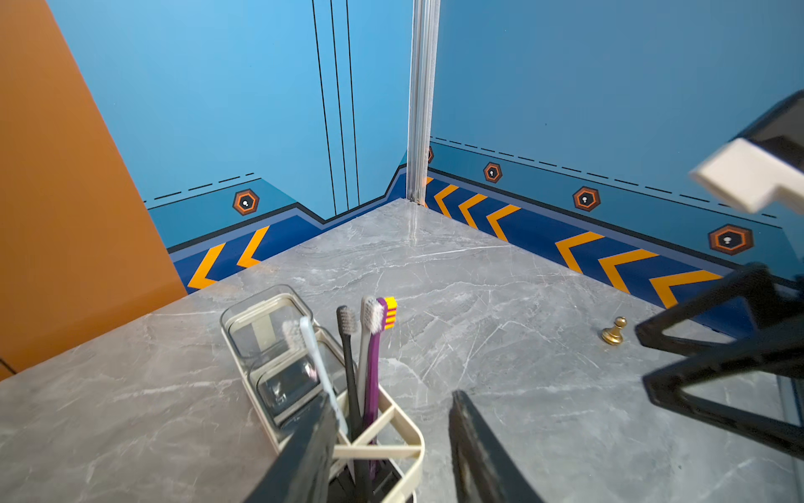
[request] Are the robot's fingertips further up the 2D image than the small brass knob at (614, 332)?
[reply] No.
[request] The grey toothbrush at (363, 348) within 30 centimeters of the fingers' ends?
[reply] yes
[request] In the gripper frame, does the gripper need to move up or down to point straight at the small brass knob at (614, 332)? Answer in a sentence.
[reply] In the gripper's own frame, the vertical direction toward the small brass knob at (614, 332) is down.
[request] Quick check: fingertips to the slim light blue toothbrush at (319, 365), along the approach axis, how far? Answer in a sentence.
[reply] Looking down the gripper's axis, the fingertips are behind the slim light blue toothbrush at (319, 365) by 7.4 centimeters.
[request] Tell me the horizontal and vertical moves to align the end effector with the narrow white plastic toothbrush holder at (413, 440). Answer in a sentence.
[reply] Aligning the claw with the narrow white plastic toothbrush holder at (413, 440) in the gripper's own frame takes 1.4 centimeters to the right and 12.2 centimeters down.
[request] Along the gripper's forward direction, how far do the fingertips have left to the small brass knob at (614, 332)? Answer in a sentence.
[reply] The along-axis distance from the fingertips to the small brass knob at (614, 332) works out to 24.3 centimeters.
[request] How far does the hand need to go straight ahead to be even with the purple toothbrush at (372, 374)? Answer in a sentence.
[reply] The remaining forward travel before the fingers are even with the purple toothbrush at (372, 374) is 9.1 centimeters.
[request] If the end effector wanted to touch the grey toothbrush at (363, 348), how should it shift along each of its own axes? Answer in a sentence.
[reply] Measured from the fingertips in the gripper frame, the grey toothbrush at (363, 348) lies 2.3 centimeters to the left, 7.2 centimeters down and 9.4 centimeters forward.
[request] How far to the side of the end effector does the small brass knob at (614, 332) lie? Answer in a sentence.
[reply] The lateral offset of the small brass knob at (614, 332) from the gripper fingertips is 31.4 centimeters to the right.
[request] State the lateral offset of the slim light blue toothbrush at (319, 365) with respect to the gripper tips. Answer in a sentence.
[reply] The left/right gap between the gripper fingers and the slim light blue toothbrush at (319, 365) measures 5.0 centimeters to the left.
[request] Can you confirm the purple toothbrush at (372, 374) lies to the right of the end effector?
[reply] no
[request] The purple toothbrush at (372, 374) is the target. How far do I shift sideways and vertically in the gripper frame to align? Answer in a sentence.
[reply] The in-plane displacement from the gripper axis to the purple toothbrush at (372, 374) amounts to 1.6 centimeters to the left and 9.4 centimeters down.
